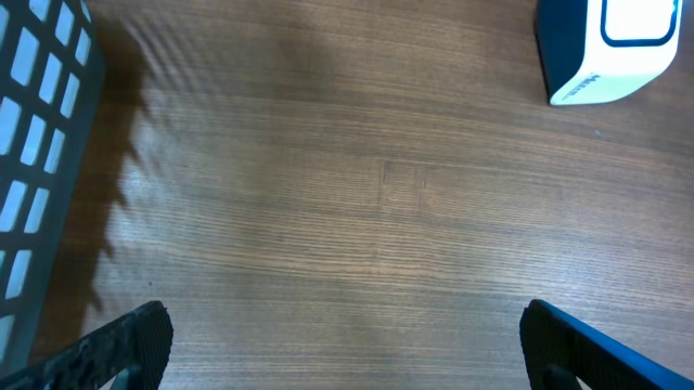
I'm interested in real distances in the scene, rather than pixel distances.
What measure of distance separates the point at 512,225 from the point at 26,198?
1.126 ft

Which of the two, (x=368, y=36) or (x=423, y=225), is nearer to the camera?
(x=423, y=225)

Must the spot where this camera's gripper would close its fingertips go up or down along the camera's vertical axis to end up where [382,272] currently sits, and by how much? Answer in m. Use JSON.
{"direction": "down", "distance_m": 0.028}

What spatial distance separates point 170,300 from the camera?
25.5 cm

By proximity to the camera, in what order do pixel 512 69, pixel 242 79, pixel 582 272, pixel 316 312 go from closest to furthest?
pixel 316 312 → pixel 242 79 → pixel 582 272 → pixel 512 69

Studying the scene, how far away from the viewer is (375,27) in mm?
318

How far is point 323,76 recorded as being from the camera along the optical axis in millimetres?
302

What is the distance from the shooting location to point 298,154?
0.944ft

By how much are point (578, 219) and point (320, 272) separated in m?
0.240

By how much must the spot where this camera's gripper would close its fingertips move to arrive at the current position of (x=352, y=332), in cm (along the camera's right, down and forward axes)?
(0.4, 7.2, 17.6)

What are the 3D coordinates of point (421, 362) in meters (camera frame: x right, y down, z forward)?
(0.057, 0.131, 0.276)

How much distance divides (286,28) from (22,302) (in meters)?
0.270

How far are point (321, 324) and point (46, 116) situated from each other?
8.68 inches

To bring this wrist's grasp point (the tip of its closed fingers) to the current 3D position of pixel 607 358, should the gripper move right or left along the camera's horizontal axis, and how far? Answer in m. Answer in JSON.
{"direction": "right", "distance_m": 0.049}

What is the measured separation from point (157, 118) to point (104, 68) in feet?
0.179

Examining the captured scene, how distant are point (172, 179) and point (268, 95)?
10.1cm

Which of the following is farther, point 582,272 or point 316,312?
point 582,272

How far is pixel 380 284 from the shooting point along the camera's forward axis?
28.1 cm

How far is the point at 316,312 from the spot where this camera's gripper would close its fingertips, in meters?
0.185

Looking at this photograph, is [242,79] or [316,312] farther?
[242,79]

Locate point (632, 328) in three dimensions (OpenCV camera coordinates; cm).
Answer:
(25.4, 11.9, 31.1)

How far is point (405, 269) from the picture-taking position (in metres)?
0.286

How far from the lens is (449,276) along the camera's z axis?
0.956ft

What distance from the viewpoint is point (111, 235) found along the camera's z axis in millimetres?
255

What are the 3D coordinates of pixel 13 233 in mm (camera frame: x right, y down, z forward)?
(-180, 20, 187)

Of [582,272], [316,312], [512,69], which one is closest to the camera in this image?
[316,312]

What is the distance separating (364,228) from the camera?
287 mm
